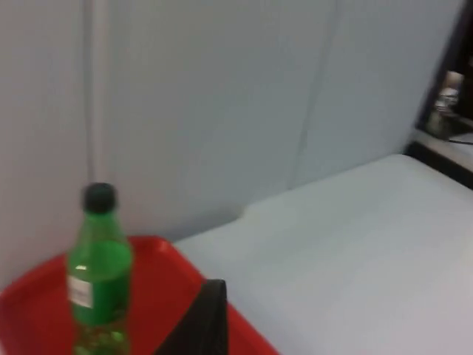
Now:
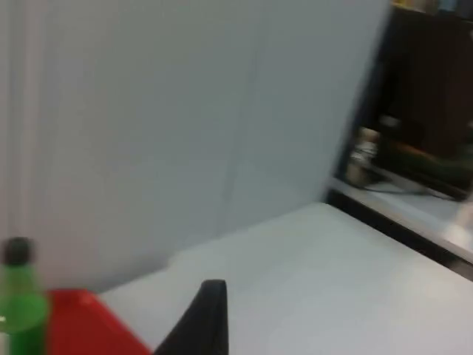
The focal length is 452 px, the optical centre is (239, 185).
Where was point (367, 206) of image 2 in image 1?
[451, 159]
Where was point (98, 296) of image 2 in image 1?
[173, 245]
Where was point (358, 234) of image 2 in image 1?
[441, 188]
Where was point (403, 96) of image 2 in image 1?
out of view
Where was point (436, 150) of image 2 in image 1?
out of view
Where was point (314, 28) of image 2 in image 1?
out of view
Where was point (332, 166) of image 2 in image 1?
[414, 113]
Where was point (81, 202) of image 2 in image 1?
[156, 148]
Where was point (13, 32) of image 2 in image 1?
out of view
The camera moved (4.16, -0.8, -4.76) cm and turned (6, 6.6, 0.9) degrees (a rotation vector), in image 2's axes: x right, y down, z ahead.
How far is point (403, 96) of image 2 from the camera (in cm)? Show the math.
Same point in image 1: out of view, so can't triangulate
Depth: about 116.7 cm
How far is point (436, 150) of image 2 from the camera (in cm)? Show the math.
Same point in image 1: out of view, so can't triangulate
Depth: about 118.0 cm
